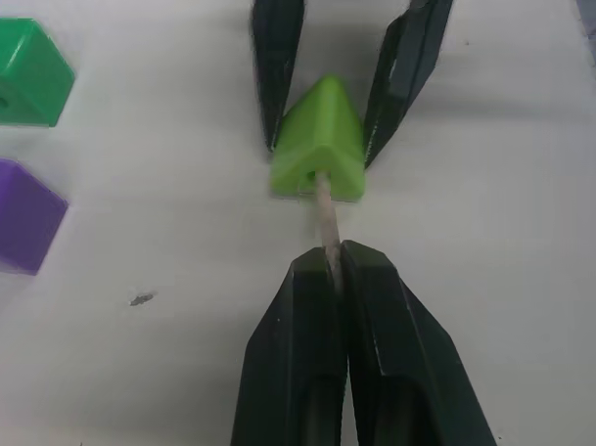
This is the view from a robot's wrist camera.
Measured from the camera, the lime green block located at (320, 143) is 11.4 centimeters away.
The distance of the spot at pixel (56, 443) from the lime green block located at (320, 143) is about 11.3 centimeters.
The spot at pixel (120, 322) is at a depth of 12.1 centimeters.
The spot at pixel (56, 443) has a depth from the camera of 10.7 centimeters.
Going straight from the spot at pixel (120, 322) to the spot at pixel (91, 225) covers 3.9 centimeters.
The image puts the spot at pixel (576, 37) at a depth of 17.2 centimeters.
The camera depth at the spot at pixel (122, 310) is 12.2 centimeters.
